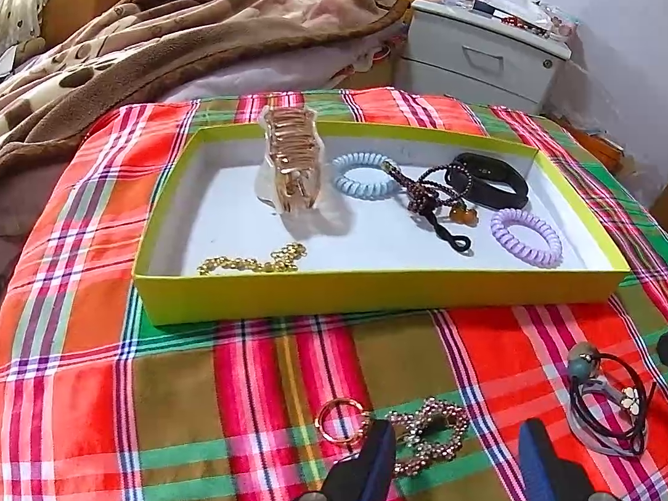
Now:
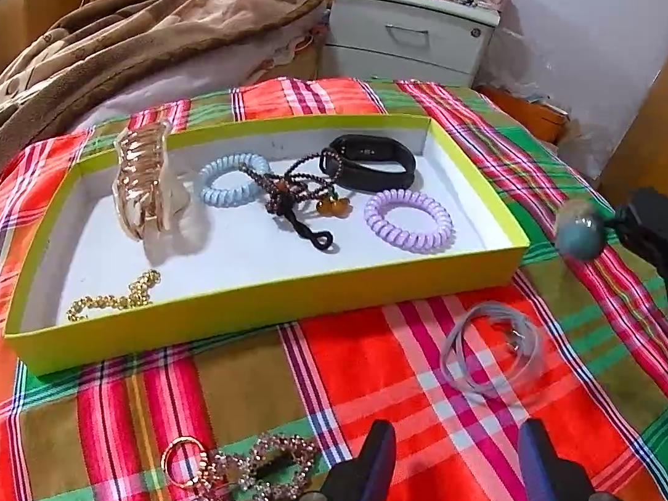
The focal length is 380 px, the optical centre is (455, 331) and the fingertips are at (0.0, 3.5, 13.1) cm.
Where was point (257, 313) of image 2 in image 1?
[405, 296]
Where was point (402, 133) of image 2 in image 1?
[511, 158]
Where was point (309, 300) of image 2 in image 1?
[452, 291]
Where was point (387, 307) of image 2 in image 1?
[515, 307]
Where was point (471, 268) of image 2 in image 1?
[579, 284]
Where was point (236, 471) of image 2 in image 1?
[405, 429]
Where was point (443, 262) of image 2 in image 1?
[560, 275]
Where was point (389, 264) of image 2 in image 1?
[518, 270]
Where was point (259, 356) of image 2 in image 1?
[414, 333]
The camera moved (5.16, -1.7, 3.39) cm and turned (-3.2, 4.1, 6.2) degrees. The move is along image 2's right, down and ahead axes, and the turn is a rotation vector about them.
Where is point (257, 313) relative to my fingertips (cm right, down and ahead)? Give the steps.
In image 1: (405, 296)
Lens distortion: too large to triangulate
Depth by eye ≈ 14.7 cm
Right of the camera ≈ -8.5 cm
Down from the camera ≈ -0.8 cm
Offset = (right, down, depth) - fingertips = (-8.5, -0.8, 14.7) - (0.0, 3.5, 13.1) = (-8.5, -4.3, 1.6) cm
Would closing now pinch that exact spot? no
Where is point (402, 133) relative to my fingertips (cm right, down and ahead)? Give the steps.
In image 1: (511, 158)
Lens distortion: too large to triangulate
Depth by eye ≈ 25.9 cm
Right of the camera ≈ -4.0 cm
Down from the camera ≈ -15.1 cm
Offset = (right, down, depth) - fingertips = (-4.0, -15.1, 25.9) - (0.0, 3.5, 13.1) = (-4.0, -18.6, 12.8) cm
Would closing now pinch that exact spot? no
